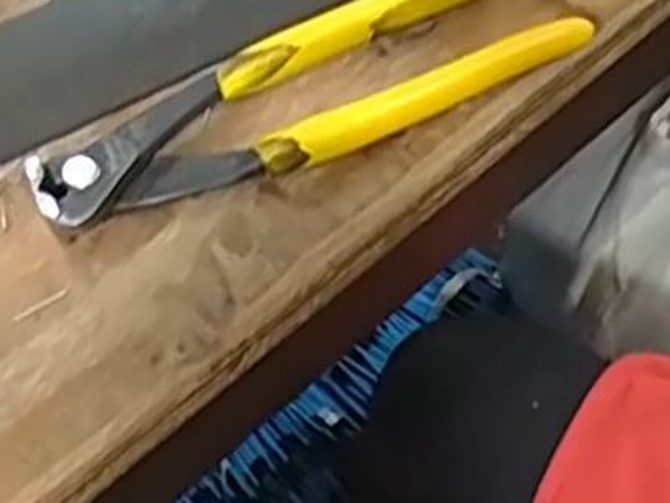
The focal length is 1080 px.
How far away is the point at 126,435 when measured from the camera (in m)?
0.27

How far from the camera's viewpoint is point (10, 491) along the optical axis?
0.26 meters

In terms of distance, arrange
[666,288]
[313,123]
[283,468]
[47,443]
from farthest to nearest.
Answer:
[283,468]
[666,288]
[313,123]
[47,443]

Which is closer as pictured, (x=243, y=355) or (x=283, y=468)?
(x=243, y=355)

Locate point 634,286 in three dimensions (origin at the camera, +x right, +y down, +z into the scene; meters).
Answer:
(0.200, 0.023, 0.727)

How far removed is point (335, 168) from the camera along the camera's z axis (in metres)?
0.31

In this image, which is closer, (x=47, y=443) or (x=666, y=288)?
(x=47, y=443)

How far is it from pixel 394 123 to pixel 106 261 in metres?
0.09

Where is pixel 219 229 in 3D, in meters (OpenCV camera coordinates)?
(-0.032, -0.006, 0.298)

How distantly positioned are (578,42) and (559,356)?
178 mm

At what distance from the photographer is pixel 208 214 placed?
0.991 ft

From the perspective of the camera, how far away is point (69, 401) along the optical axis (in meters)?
0.27

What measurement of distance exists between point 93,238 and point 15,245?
0.073 feet

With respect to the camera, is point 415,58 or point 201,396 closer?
point 201,396

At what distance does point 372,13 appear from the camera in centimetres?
32.5

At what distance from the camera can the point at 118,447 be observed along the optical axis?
27.1 cm

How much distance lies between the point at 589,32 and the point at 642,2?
0.03 meters

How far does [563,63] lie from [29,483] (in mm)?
191

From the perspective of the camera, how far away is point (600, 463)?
0.38 meters

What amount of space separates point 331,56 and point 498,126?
55 millimetres

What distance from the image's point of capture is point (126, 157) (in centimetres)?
30.2

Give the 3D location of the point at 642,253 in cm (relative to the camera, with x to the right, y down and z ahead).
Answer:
(19.9, 0.1, 70.3)

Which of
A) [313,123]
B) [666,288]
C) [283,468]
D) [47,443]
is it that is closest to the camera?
[47,443]
